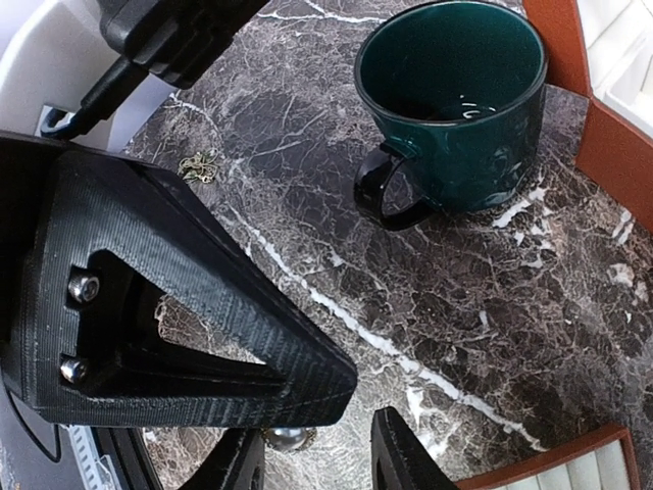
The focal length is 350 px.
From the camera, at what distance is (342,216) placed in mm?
225

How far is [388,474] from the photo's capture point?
7.2 centimetres

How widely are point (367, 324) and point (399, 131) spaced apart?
108 mm

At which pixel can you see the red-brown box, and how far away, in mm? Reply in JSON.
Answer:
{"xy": [612, 153], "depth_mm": 122}

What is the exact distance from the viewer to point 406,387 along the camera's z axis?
16.9 centimetres

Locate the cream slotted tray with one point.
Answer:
[597,469]

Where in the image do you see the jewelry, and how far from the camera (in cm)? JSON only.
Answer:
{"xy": [199, 166], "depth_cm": 31.4}

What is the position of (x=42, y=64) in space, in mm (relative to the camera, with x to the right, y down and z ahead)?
(-68, -45, 60)

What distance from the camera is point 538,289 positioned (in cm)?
15.5

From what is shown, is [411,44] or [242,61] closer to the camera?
[411,44]

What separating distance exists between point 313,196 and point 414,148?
113mm

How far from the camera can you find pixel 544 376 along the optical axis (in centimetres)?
13.9

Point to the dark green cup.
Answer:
[449, 113]

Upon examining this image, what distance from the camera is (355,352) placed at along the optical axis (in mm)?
189

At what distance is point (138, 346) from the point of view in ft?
0.29

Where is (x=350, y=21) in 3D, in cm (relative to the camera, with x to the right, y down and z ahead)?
(3.4, -22.5, 30.2)

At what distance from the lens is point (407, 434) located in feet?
0.25

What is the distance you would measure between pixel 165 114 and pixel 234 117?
0.467 ft

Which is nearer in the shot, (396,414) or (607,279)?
(396,414)

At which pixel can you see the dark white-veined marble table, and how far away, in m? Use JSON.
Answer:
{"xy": [408, 307], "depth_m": 0.185}

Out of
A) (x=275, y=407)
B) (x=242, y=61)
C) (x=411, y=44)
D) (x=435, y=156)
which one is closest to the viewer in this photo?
(x=275, y=407)

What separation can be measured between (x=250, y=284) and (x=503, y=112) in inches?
4.11
